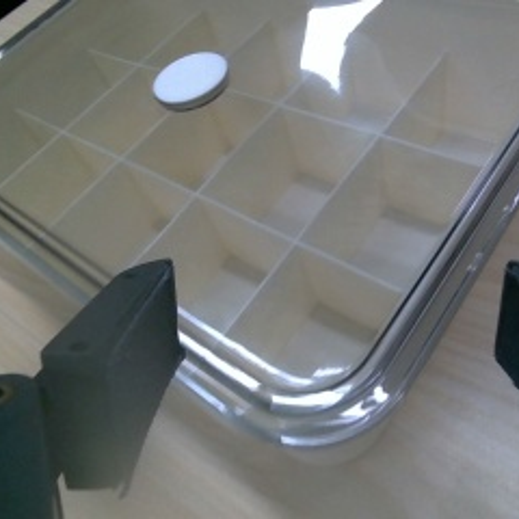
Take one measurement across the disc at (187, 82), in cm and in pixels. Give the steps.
Actual span ≈ 3.5 cm
Endpoints: (154, 96), (228, 66)
Span in pixels = √((228 − 154)² + (96 − 66)²) = 80 px
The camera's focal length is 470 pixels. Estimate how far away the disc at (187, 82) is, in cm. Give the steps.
Distance = focal length × actual span / span in pixels = 470 × 3.5 / 80 = 20.6 cm
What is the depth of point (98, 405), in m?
0.07
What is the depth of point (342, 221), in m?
0.20
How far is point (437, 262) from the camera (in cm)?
13.2
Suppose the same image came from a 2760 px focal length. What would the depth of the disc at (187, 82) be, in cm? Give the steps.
Distance = focal length × actual span / span in pixels = 2760 × 3.5 / 80 = 120.8 cm
